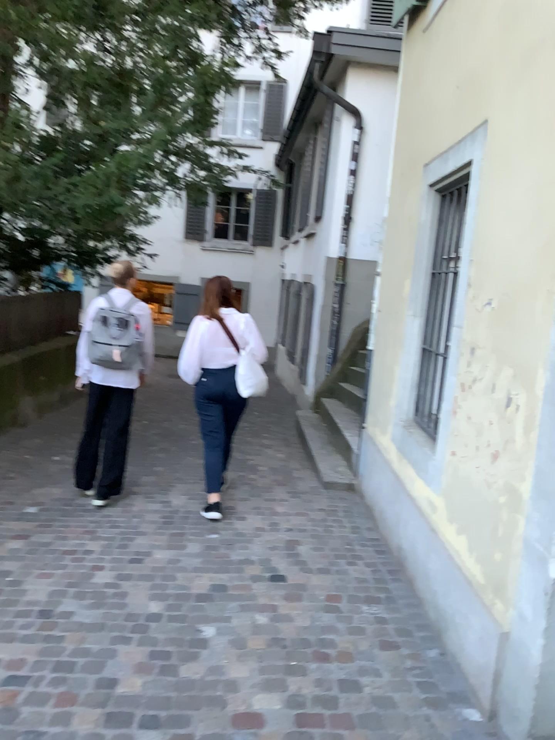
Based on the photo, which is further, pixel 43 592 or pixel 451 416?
pixel 43 592

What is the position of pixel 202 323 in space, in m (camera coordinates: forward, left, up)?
(4.22, 0.51, 0.26)

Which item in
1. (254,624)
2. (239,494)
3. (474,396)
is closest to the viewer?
(474,396)

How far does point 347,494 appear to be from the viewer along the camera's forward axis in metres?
4.77

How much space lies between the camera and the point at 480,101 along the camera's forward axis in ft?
8.86

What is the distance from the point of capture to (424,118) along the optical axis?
147 inches

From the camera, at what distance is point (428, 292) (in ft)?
11.7

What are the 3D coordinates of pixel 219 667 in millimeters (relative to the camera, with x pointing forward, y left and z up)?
(2441, 225, -1213)

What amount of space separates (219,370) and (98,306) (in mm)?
930

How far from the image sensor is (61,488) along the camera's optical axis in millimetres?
4559

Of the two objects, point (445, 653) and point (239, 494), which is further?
point (239, 494)

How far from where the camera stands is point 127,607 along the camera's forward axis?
288 cm

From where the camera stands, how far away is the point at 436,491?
288 centimetres

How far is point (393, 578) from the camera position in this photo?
3287mm

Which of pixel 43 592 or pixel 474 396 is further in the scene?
pixel 43 592

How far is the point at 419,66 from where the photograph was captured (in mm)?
4020

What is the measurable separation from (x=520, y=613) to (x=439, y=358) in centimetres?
151

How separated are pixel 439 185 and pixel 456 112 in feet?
1.26

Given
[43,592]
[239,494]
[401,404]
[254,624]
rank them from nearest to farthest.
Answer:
[254,624] < [43,592] < [401,404] < [239,494]

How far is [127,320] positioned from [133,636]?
7.27 feet

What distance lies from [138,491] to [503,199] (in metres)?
3.32

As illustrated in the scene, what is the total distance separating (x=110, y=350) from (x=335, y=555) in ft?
6.50

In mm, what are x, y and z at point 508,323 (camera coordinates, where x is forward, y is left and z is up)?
(2266, -856, 140)
